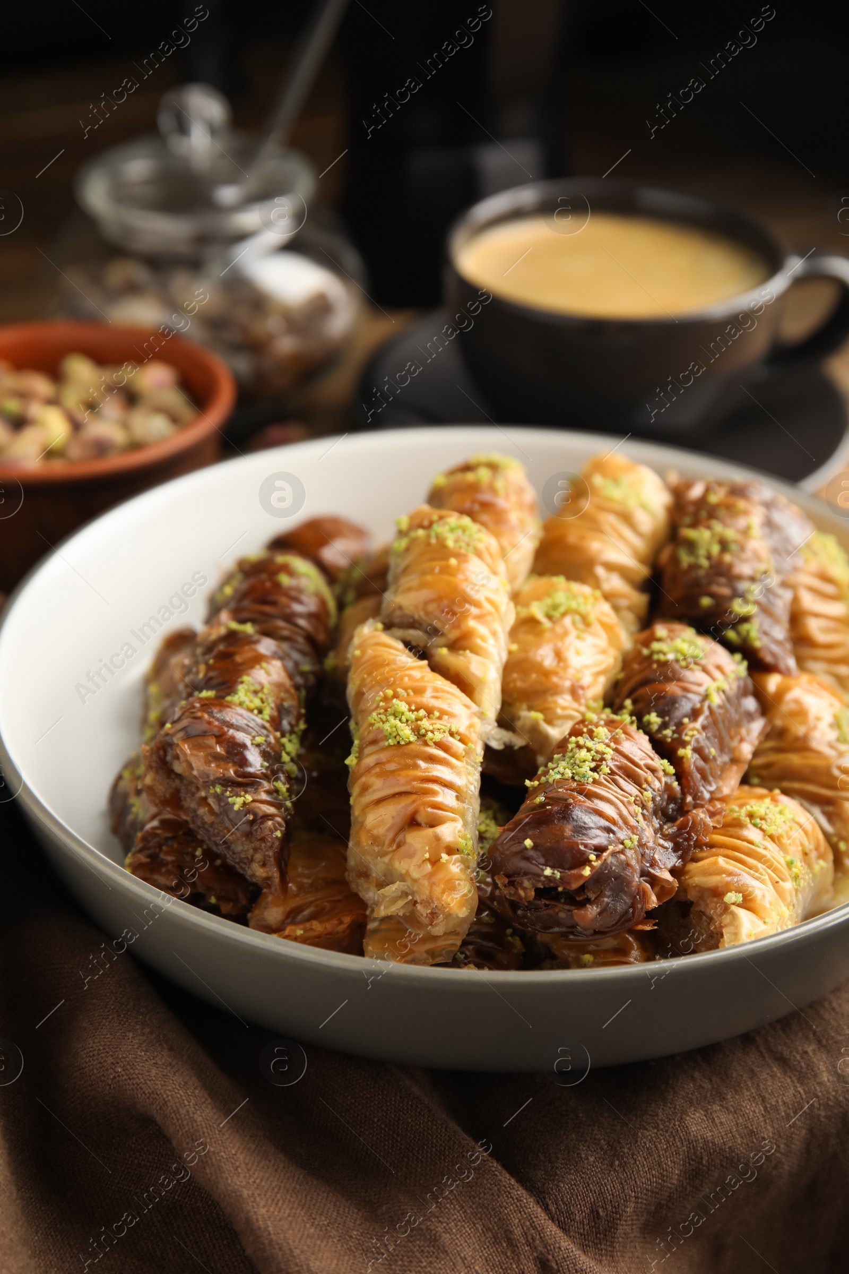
**Question:** Checking: how far is the baklava roll at (x=412, y=799) from my camera right now? Report lengths in cm.
**Answer:** 36.1 cm.

**Question:** How far back from the lens is the glass jar? Report lengths in cm.
**Answer:** 54.8 cm.

**Question:** How far from the camera would you say the surface at (x=594, y=1010) is? Report lengths in cm.
**Answer:** 34.9 cm.

**Question:** Roughly how much farther back than the surface at (x=61, y=684) is the surface at (x=387, y=20)? Report lengths in cm.
**Answer:** 15.3 cm.

